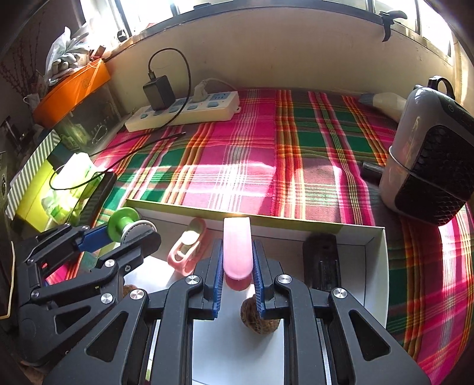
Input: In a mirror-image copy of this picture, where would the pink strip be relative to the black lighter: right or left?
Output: Right.
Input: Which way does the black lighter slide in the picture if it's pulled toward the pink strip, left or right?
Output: Left.
